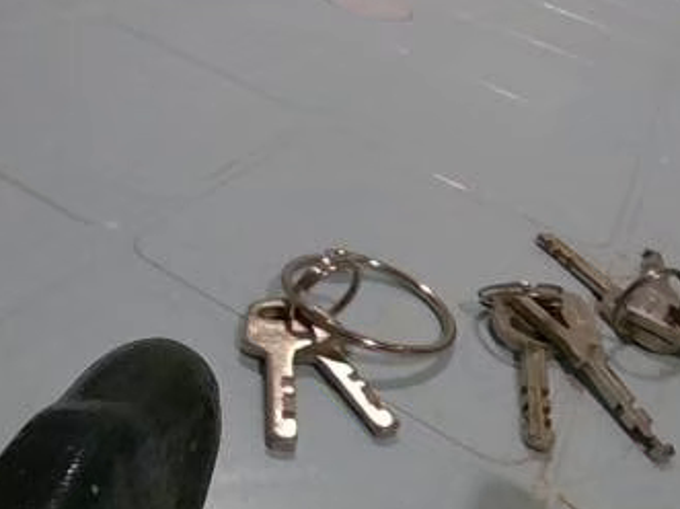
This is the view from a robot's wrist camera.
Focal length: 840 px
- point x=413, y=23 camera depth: 45.4 centimeters
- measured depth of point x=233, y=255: 21.2 centimeters
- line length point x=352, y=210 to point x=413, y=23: 23.8 centimeters
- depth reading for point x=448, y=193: 26.9 centimeters
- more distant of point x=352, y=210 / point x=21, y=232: point x=352, y=210
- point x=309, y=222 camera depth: 23.4 centimeters
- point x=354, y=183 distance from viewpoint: 26.2 centimeters
